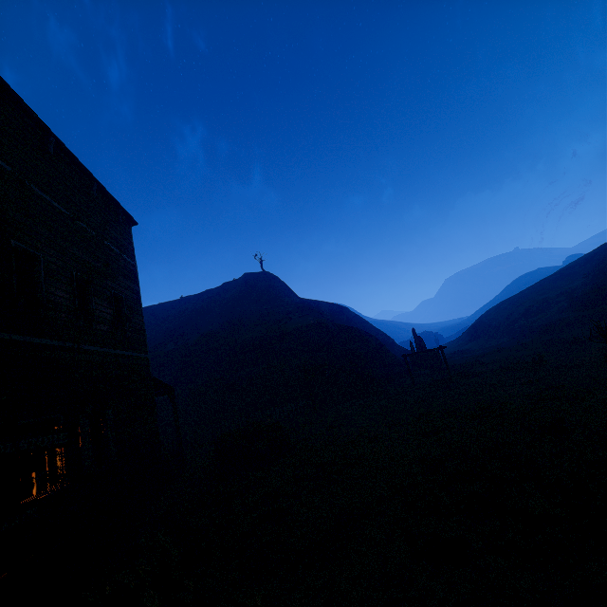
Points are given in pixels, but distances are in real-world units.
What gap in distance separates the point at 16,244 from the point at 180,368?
25.4 meters

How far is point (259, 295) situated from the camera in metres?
47.5

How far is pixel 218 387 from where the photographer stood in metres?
22.6

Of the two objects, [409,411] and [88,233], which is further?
[409,411]

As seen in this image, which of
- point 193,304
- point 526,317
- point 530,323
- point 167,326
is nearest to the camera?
point 530,323

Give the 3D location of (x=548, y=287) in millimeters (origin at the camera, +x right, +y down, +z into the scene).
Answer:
(36806, -2349, 45562)

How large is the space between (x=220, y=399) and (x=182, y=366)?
10.5 meters

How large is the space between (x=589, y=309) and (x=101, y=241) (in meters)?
35.6

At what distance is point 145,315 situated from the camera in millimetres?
53844

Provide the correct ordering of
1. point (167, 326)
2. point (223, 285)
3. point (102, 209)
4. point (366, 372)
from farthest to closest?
1. point (223, 285)
2. point (167, 326)
3. point (366, 372)
4. point (102, 209)

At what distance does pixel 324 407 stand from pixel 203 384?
9.95m

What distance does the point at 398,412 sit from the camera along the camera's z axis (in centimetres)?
1393

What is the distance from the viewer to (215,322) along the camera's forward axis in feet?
141

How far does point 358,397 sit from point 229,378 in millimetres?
9820

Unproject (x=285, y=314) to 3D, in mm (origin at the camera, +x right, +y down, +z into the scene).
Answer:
(-2141, 1331, 37031)

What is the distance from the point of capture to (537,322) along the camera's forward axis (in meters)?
32.5

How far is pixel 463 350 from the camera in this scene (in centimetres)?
4016

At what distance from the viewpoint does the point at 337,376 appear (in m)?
22.3

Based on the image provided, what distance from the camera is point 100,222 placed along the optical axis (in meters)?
10.8

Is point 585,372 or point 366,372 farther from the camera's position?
point 366,372

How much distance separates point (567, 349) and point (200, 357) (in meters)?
29.2

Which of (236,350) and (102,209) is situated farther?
(236,350)

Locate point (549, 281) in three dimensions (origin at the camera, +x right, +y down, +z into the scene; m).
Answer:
(38.24, -3.46, 47.16)
